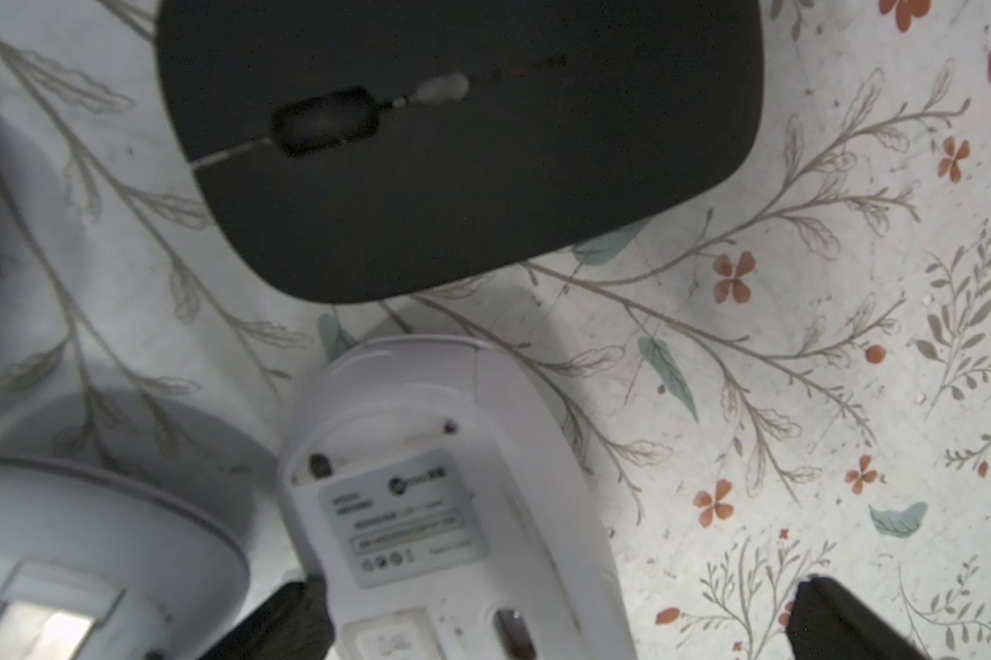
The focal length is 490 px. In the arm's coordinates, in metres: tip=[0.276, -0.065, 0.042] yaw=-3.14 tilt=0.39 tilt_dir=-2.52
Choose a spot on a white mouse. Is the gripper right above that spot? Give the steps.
White mouse: pixel (451, 540)
Spot straight below the gripper: (552, 603)
Gap right in the image ≈ -0.018 m
Gap up in the image ≈ 0.015 m
Image right, in the arm's axes = (cos(yaw), sin(yaw)) = (cos(-3.14), sin(-3.14)) = (-1.000, -0.002)
Image up, in the arm's axes = (-sin(yaw), cos(yaw)) = (0.002, -1.000)
Move = gap right · image right + gap up · image up = -0.018 · (-1.000, -0.002) + 0.015 · (0.002, -1.000) = (0.018, -0.015) m
Goal = tip + move = (0.276, -0.065) + (0.018, -0.015) = (0.294, -0.080) m
Length of the move = √(0.018² + (-0.015)²) = 0.023 m
Lined up (within 0.02 m)? 0.023 ≥ 0.02, so no
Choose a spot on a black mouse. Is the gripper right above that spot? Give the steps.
Black mouse: pixel (458, 91)
Spot straight below the gripper: (552, 603)
Gap right in the image ≈ -0.012 m
Gap up in the image ≈ 0.086 m
Image right, in the arm's axes = (cos(yaw), sin(yaw)) = (cos(-3.14), sin(-3.14)) = (-1.000, -0.002)
Image up, in the arm's axes = (-sin(yaw), cos(yaw)) = (0.002, -1.000)
Move = gap right · image right + gap up · image up = -0.012 · (-1.000, -0.002) + 0.086 · (0.002, -1.000) = (0.012, -0.086) m
Goal = tip + move = (0.276, -0.065) + (0.012, -0.086) = (0.288, -0.151) m
Length of the move = √(0.012² + (-0.086)²) = 0.087 m
Lined up (within 0.02 m)? 0.087 ≥ 0.02, so no
